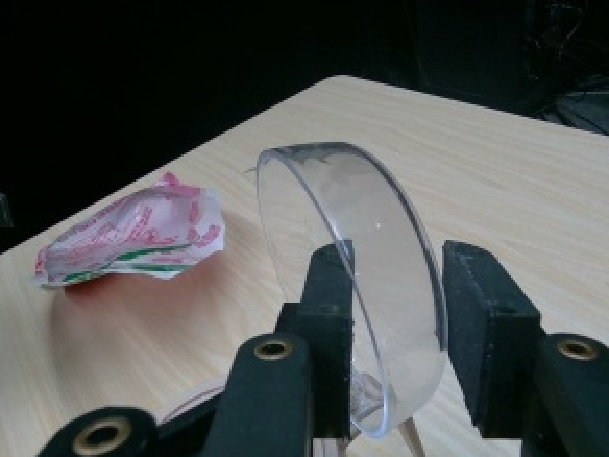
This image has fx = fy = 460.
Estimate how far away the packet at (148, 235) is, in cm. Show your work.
Real span ≈ 13.4 cm
Edge pixels: (53, 287), (215, 200)
Apparent span = sqrt((215 - 53)^2 + (287 - 200)^2) = 184 px
Distance from the camera = focal length * real span / apparent span = 460 * 13.4 / 184 = 33.5 cm
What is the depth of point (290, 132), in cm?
52.3
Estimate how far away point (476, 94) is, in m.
1.546
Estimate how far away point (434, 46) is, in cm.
146.2
